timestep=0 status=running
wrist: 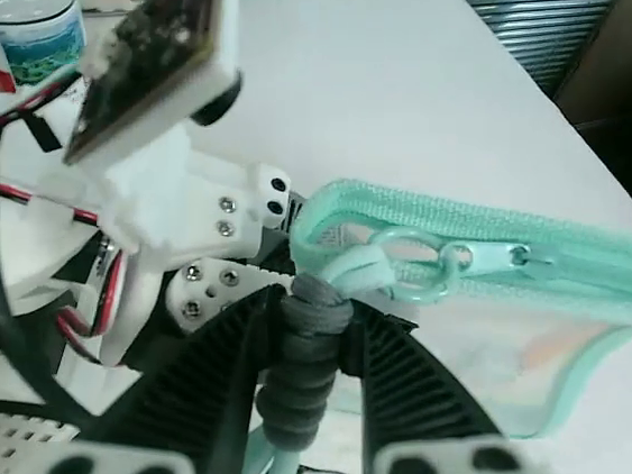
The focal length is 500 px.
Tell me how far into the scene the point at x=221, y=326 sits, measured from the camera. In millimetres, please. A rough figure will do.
Around 114 mm.
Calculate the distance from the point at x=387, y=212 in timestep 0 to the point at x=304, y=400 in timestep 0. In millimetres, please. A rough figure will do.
Around 55 mm.
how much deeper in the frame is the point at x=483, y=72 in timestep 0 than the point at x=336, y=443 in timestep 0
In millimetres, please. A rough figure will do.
Around 220 mm.
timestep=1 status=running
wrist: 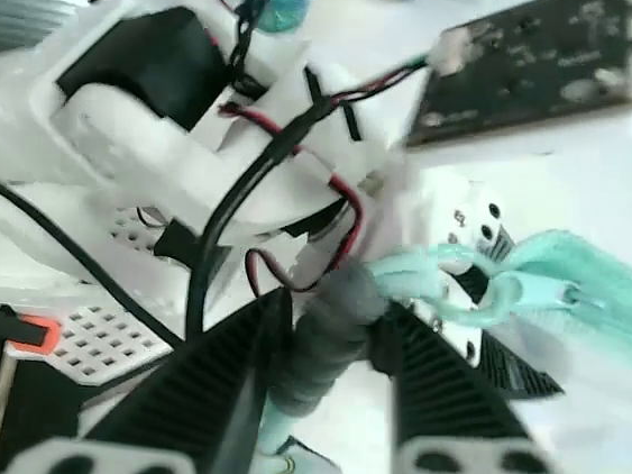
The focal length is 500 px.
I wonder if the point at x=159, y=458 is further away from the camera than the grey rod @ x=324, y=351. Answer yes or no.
No.
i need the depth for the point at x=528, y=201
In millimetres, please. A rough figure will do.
Around 426 mm.
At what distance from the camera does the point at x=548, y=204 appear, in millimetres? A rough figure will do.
Around 431 mm.
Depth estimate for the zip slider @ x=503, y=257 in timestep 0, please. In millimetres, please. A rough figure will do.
Around 141 mm.
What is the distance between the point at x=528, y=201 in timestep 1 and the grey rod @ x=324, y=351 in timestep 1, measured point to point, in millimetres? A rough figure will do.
Around 355 mm.
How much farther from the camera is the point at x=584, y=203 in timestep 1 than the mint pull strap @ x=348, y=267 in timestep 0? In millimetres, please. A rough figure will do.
313 mm.
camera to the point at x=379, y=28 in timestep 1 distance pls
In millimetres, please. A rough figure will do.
Around 443 mm.
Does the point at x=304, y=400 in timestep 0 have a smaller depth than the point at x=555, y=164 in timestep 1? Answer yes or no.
Yes.
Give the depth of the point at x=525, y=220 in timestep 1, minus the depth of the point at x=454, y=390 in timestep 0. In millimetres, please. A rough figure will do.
322 mm.
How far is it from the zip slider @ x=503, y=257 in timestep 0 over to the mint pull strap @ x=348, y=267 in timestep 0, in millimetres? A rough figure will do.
Around 46 mm.
